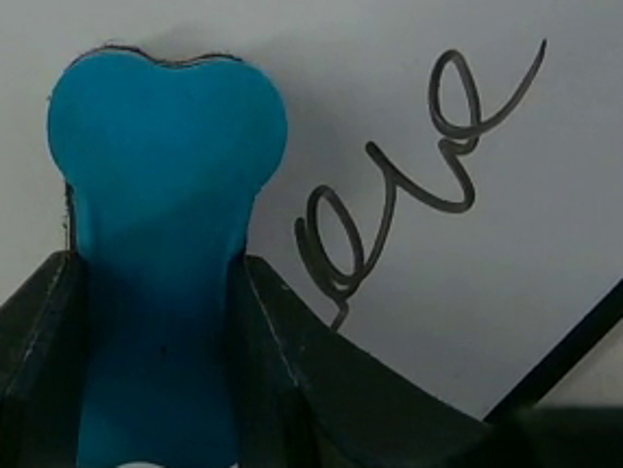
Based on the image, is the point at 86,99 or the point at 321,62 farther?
the point at 321,62

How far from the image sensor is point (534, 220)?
17.7 cm

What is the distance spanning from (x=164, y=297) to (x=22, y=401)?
0.058m

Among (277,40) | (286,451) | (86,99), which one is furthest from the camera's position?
(277,40)

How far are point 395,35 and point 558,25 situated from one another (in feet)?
0.102

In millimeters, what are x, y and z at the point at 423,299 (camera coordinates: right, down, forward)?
(21, 12, 176)

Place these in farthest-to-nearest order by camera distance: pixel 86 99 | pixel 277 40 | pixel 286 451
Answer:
1. pixel 277 40
2. pixel 86 99
3. pixel 286 451

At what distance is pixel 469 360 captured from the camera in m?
0.182

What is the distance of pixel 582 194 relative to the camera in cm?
17.7

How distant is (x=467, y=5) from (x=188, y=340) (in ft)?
0.260

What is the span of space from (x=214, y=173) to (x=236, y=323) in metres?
0.024

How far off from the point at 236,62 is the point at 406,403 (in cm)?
6.7

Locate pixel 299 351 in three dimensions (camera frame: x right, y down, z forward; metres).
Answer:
(-0.002, 0.013, 0.099)

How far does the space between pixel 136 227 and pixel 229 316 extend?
0.021m

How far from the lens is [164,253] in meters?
0.138

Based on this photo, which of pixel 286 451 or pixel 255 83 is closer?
pixel 286 451

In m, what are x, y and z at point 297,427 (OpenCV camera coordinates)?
(-0.001, 0.017, 0.078)

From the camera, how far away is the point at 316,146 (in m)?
0.163

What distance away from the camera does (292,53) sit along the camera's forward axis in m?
0.157

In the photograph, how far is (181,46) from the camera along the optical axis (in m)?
0.152

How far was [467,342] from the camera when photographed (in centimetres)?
18.0

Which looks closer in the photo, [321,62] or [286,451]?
[286,451]

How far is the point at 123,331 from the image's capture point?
5.57 inches
